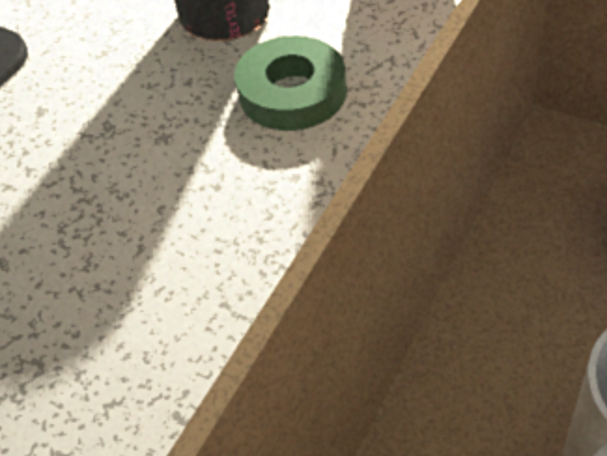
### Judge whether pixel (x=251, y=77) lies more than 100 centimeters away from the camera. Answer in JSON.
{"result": false}

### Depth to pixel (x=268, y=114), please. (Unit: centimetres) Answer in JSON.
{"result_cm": 56.6}

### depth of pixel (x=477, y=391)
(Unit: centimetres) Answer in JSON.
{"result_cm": 44.1}

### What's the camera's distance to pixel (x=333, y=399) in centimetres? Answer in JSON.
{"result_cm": 36.3}

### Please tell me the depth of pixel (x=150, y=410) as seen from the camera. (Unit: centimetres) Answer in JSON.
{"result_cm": 46.0}

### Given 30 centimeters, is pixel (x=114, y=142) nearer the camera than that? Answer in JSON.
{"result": false}

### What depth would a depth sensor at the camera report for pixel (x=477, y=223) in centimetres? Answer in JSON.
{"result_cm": 50.7}

